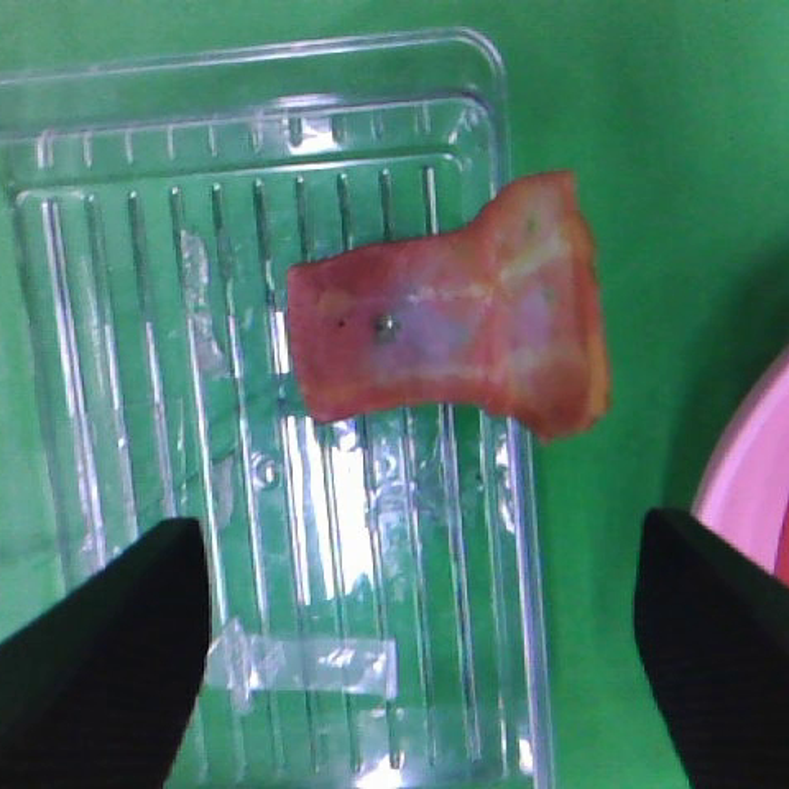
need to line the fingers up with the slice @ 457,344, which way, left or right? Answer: Right
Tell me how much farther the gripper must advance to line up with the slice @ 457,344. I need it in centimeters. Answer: 9.5cm
